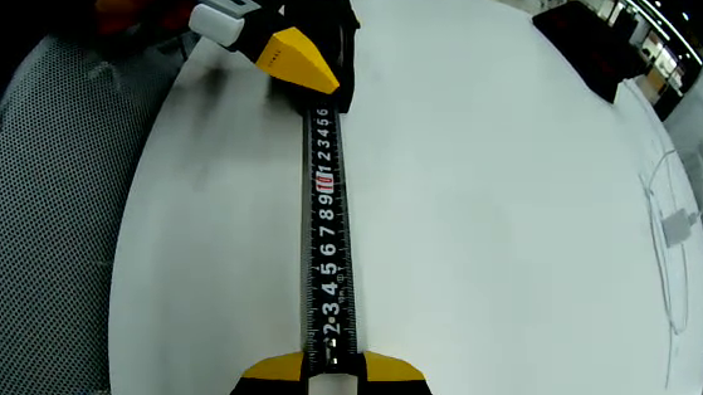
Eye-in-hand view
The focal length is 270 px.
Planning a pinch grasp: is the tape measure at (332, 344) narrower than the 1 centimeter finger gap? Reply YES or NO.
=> NO
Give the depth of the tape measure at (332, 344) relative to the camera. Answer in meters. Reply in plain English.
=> The tape measure at (332, 344) appears at a camera distance of 0.107 meters.
